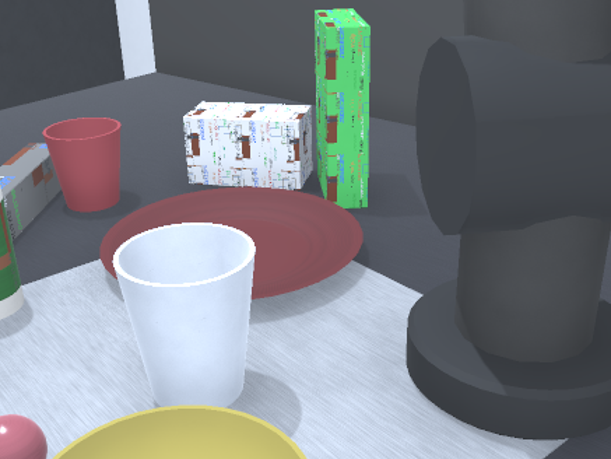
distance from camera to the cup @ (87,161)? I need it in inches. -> About 28.0 inches from the camera.
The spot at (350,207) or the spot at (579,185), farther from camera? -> the spot at (350,207)
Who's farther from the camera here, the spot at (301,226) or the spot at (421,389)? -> The spot at (301,226) is more distant.
